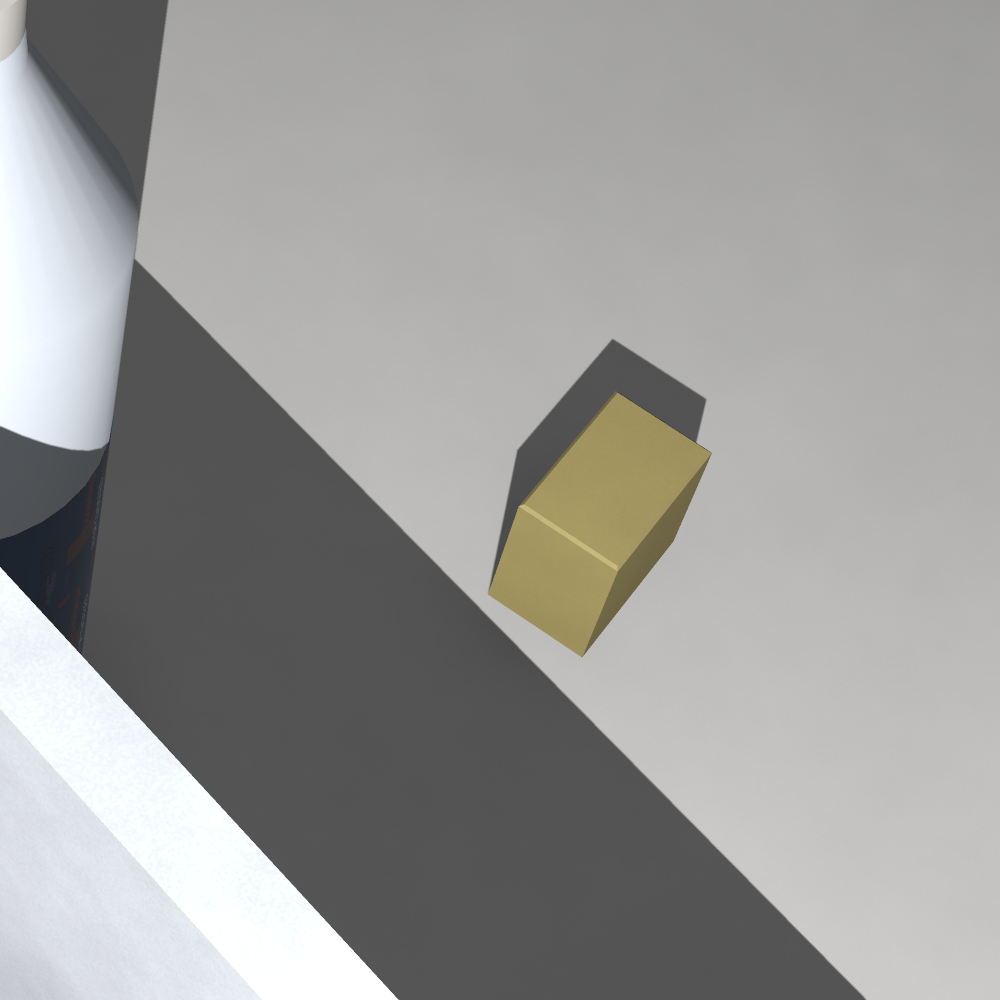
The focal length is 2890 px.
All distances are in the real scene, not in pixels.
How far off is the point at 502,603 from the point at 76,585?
0.184 metres

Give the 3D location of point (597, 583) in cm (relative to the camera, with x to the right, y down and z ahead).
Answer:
(2.9, 2.5, 87.0)

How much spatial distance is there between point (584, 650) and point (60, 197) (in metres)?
0.311

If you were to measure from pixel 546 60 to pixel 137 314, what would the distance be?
0.632 feet

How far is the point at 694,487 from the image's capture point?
90.1 centimetres

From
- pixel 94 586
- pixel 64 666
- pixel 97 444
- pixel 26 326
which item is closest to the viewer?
pixel 64 666

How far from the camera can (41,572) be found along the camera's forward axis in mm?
732

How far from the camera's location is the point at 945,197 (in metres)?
1.039

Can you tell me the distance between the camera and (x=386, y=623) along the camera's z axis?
2.940ft

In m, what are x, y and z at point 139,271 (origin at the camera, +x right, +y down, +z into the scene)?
(-0.119, -0.075, 0.954)

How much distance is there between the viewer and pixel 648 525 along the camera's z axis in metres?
0.870

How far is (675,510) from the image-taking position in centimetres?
89.4

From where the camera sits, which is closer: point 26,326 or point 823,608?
point 26,326

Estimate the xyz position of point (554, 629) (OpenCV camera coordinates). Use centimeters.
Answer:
(1.7, 4.0, 90.0)

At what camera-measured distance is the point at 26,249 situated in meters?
0.633

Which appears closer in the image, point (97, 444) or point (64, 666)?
point (64, 666)

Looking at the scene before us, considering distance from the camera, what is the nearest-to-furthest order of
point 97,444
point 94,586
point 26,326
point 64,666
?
point 64,666, point 26,326, point 97,444, point 94,586

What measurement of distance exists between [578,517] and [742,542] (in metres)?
0.091

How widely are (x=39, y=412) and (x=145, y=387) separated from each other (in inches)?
10.26

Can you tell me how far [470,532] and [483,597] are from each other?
24mm

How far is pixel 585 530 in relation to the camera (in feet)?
2.837

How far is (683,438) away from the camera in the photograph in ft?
2.922

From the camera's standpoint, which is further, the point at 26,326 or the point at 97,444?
the point at 97,444
